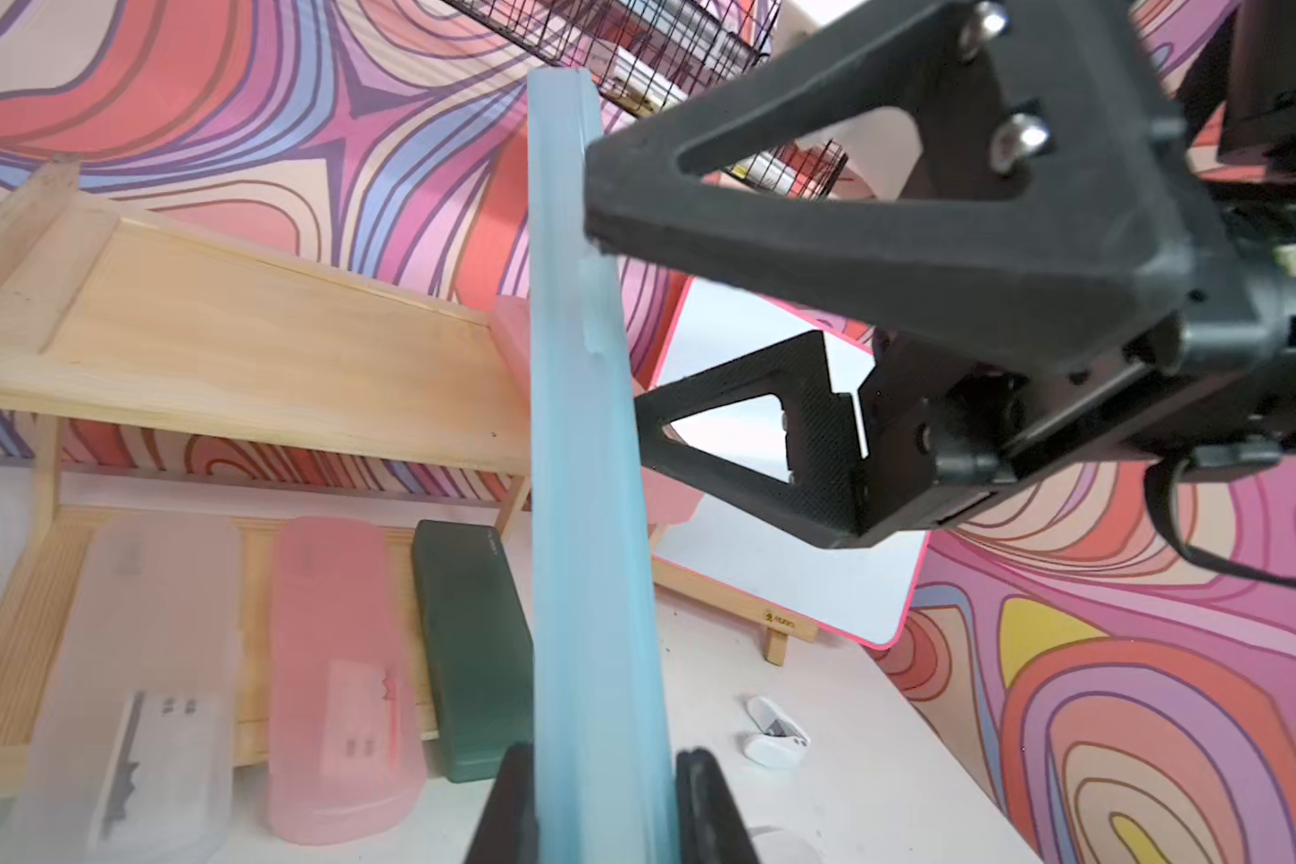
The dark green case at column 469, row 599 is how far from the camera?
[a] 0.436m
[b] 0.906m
a
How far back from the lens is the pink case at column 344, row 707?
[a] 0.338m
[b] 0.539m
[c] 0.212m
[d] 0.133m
a
